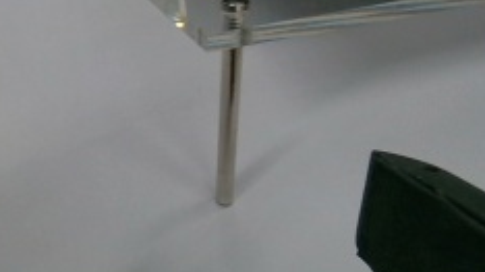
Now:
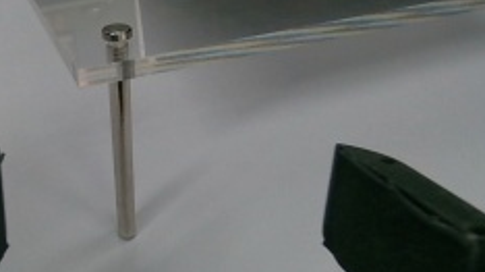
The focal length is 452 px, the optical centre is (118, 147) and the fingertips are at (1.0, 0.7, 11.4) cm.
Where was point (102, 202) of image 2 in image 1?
[200, 170]
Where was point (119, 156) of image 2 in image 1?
[225, 123]
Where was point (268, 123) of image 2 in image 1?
[361, 101]
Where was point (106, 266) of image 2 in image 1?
[201, 231]
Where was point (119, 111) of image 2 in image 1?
[230, 78]
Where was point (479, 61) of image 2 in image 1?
out of view
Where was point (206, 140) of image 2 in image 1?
[299, 116]
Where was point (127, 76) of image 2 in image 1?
[244, 43]
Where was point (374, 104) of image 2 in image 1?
[467, 85]
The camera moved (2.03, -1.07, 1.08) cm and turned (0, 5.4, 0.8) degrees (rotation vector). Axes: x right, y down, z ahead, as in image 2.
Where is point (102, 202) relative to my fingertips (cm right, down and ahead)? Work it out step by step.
In image 1: (200, 170)
Lens distortion: small
With the camera's turn undone = (200, 170) rotated by (0, -5.4, -0.8) degrees = (157, 169)
Shift in x = 157 - 102 = 55 px
Pixels from centre = 157 - 118 = 39 px
Depth = (focal length · move right - pixels from centre · move ahead) / shift = (452 · 2.03 - 39 · 1.08) / 55 = (917.56 - 42.12) / 55 = 875.44 / 55 = 15.9 cm
Right of the camera = (x - centre x) · depth / focal length = (102 - 118) · 15.9 / 452 = -0.6 cm
Down from the camera = (y - centre y) · depth / focal length = (202 - 147) · 15.9 / 452 = 1.9 cm
Offset = (right, down, depth) - fingertips = (-0.6, 1.9, 15.9) - (1.0, 0.7, 11.4) = (-1.6, 1.2, 4.5) cm
Between the fingers? no
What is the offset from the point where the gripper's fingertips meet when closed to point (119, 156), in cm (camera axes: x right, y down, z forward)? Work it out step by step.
In image 1: (225, 123)
Lens distortion: small
With the camera's turn undone = (225, 123) rotated by (0, -5.4, -0.8) degrees = (181, 122)
Shift in x = 181 - 119 = 62 px
Pixels from centre = 181 - 118 = 63 px
Depth = (focal length · move right - pixels from centre · move ahead) / shift = (452 · 2.03 - 63 · 1.08) / 62 = (917.56 - 68.04) / 62 = 849.52 / 62 = 13.7 cm
Right of the camera = (x - centre x) · depth / focal length = (119 - 118) · 13.7 / 452 = 0.0 cm
Down from the camera = (y - centre y) · depth / focal length = (156 - 147) · 13.7 / 452 = 0.3 cm
Offset = (right, down, depth) - fingertips = (0.0, 0.3, 13.7) - (1.0, 0.7, 11.4) = (-1.0, -0.4, 2.3) cm
Between the fingers? no
